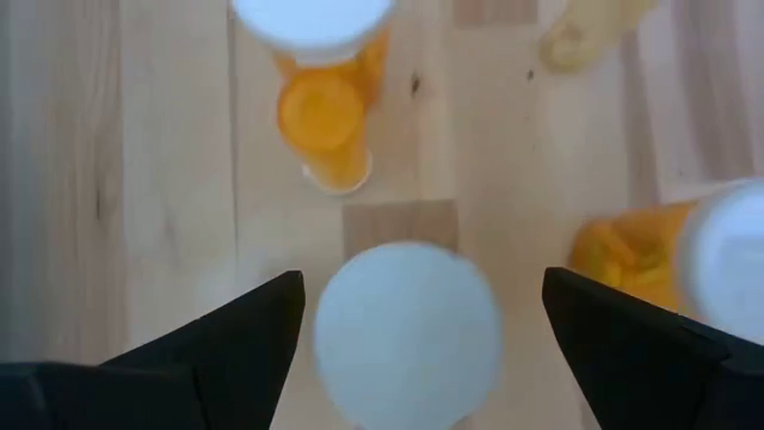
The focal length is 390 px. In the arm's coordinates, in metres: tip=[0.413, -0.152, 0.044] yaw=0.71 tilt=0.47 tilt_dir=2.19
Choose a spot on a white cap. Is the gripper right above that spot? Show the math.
White cap: pixel (406, 332)
Going straight down, the gripper lands at: (421, 286)
Error right in the picture: about -0.006 m
Error up in the picture: about -0.010 m
Picture right, in the arm's axes = (cos(yaw), sin(yaw)) = (cos(0.71), sin(0.71)) = (0.758, 0.652)
Picture up, in the arm's axes = (-sin(yaw), cos(yaw)) = (-0.652, 0.758)
Move = error right * picture right + error up * picture up = -0.006 * (0.758, 0.652) + (-0.010) * (-0.652, 0.758) = (0.002, -0.011) m
Goal = tip + move = (0.413, -0.152) + (0.002, -0.011) = (0.415, -0.163) m
Length of the move = sqrt(0.002^2 + (-0.011)^2) = 0.011 m
Lined up (within 0.02 m)? 0.011 < 0.02, so yes
